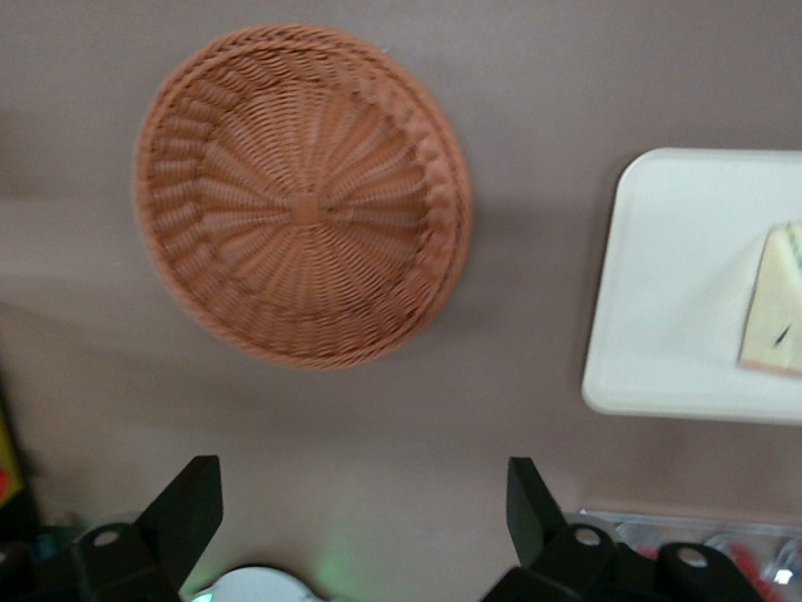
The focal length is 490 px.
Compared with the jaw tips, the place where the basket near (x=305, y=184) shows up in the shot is higher.
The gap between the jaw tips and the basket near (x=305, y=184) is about 13.1 inches.
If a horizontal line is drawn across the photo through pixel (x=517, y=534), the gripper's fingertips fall above it.
